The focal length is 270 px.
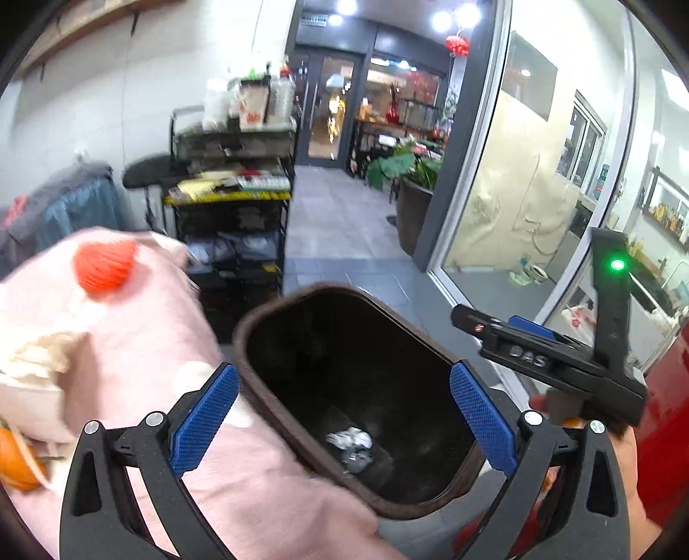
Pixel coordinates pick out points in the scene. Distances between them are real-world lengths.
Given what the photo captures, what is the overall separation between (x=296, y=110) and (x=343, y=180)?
330.2 cm

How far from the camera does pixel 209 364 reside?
0.693 ft

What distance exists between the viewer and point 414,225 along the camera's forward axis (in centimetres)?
194.3

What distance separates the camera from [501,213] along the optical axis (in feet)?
4.967

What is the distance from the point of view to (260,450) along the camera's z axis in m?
0.151

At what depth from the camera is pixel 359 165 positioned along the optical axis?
12.769 feet

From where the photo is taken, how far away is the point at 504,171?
1.308m

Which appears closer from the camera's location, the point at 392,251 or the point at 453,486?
the point at 453,486

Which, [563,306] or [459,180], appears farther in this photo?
[459,180]

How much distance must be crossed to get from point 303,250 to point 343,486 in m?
1.836

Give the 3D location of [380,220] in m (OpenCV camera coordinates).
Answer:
(0.353, -0.701, 2.647)

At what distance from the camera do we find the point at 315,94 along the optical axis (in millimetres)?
3265

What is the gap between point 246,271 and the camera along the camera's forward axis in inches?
27.88

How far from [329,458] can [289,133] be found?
0.690 meters

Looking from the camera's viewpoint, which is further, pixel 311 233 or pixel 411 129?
pixel 411 129

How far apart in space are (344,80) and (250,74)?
146.82 inches

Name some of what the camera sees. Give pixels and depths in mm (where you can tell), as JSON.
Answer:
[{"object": "pink blanket", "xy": [128, 344], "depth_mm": 173}, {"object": "glass wall", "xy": [516, 194]}, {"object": "crumpled white paper", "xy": [349, 437], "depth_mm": 469}, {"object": "dark brown trash bin", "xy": [301, 297], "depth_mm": 354}, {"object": "potted plant", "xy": [413, 202], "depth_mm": 1860}, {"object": "clear plastic bag wad", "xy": [359, 456]}]

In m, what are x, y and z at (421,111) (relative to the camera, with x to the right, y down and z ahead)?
(1.251, -2.947, 3.556)
